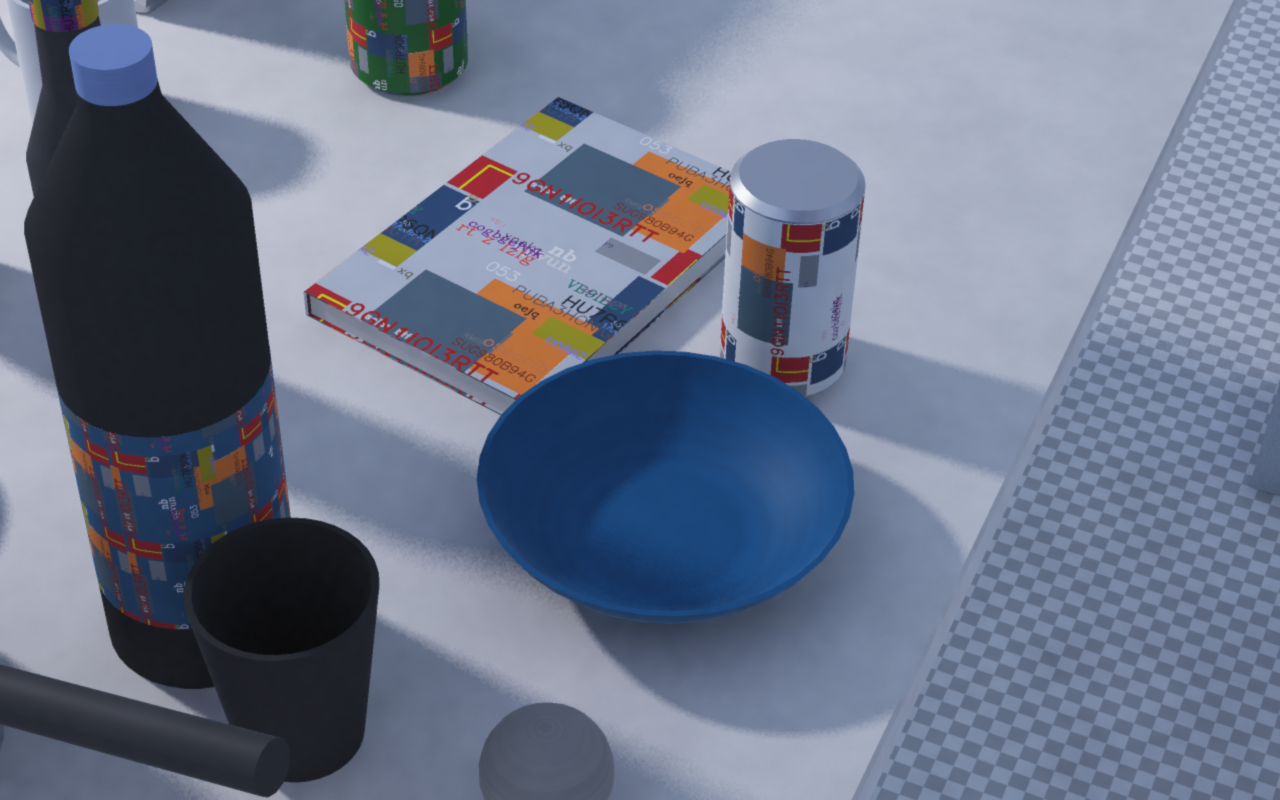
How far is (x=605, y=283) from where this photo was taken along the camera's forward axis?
1.184 meters

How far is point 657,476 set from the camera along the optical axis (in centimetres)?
109.6

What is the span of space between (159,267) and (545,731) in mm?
244

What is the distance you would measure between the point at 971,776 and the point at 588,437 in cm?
86.3

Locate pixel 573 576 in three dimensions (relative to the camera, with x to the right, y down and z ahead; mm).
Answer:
(-31, 82, 1039)

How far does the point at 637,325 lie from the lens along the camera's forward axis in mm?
1176

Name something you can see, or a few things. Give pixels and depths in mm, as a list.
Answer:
- cup (289, 612): 972 mm
- bottle (153, 346): 860 mm

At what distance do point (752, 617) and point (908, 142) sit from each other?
390 millimetres

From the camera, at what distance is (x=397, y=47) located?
1307 mm

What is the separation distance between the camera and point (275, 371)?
1153 millimetres

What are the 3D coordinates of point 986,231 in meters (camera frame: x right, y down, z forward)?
(0.194, -0.095, 1.251)

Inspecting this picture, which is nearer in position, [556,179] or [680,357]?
[680,357]

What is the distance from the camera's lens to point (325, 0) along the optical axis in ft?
4.633

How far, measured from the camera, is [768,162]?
1090 mm

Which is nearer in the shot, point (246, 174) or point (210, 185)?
point (210, 185)

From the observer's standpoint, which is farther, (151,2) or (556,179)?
(151,2)

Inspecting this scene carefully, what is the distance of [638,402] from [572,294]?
9.5cm

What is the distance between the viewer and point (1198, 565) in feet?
6.683
